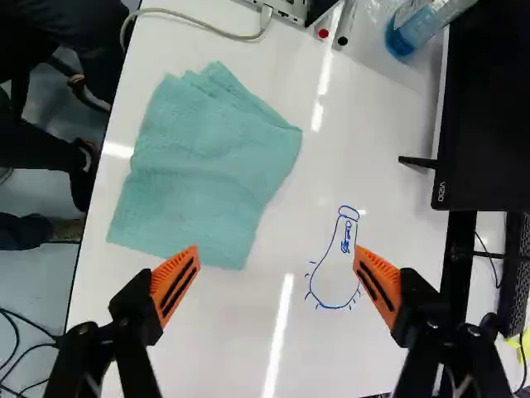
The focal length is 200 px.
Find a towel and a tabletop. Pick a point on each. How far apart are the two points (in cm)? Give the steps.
Towel: at (207, 165), depth ≈ 24.2 cm
Tabletop: at (240, 331), depth ≈ 27.4 cm
Difference in the image plane ≈ 22.6 cm
Depth difference = 27.4 - 24.2 = 3.2 cm
Total distance = sqrt(difference in the image plane^2 + depth difference^2) = sqrt(22.6^2 + 3.2^2) = 22.8 cm
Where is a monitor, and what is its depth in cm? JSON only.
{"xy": [489, 108], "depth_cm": 27.7}
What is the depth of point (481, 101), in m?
0.288
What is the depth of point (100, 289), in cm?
22.8
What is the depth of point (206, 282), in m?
0.262
